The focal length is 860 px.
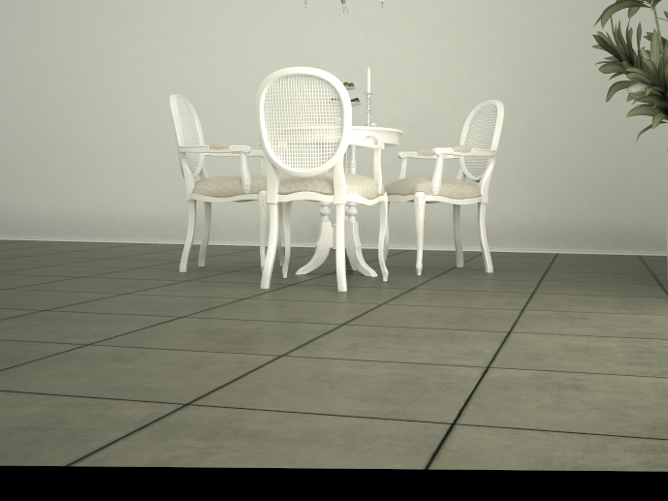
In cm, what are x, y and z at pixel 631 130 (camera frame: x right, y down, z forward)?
(238, -95, 667)

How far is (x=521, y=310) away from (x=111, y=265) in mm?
3013

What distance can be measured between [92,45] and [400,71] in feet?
9.86

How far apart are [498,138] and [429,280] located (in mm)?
1041

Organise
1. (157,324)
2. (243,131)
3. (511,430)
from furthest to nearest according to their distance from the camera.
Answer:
1. (243,131)
2. (157,324)
3. (511,430)

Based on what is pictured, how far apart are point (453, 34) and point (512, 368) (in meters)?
5.20

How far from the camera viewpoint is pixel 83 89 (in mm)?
8082

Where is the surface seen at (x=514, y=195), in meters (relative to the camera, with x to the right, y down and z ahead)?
(1.48, -0.45, 6.97)

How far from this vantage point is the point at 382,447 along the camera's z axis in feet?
5.32

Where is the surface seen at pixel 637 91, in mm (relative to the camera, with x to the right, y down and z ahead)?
(1530, -791, 4182)

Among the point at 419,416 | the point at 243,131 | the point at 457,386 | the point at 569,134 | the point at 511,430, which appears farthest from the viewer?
the point at 243,131

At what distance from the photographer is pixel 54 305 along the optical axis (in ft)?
11.8

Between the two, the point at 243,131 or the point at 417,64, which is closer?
the point at 417,64

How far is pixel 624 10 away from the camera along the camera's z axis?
6.61 meters

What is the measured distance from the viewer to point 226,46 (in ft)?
25.1

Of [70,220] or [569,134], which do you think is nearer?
[569,134]

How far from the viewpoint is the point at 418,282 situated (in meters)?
4.55

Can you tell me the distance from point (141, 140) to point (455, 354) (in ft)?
19.6

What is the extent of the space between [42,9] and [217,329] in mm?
6291

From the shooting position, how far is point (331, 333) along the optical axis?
9.48ft

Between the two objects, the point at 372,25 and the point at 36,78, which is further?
the point at 36,78

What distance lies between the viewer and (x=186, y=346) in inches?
105

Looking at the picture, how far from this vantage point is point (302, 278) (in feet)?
15.5
